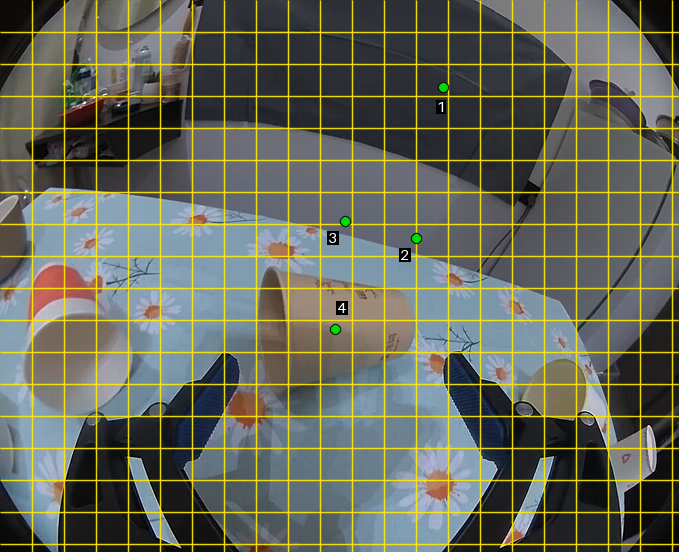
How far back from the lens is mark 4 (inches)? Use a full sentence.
The depth at mark 4 is 5.1 inches.

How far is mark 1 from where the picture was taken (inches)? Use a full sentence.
The depth of mark 1 is 21.0 inches.

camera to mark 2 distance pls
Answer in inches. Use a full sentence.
Relative to the camera, mark 2 sits at a depth of 34.5 inches.

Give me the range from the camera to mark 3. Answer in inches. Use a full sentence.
Along the camera's viewing axis, mark 3 is 33.6 inches out.

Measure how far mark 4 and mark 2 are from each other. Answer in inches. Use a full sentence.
The distance separating mark 4 and mark 2 is roughly 32.1 inches.

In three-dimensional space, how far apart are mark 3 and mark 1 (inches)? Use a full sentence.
The 3D distance between mark 3 and mark 1 comes to 21.3 inches.

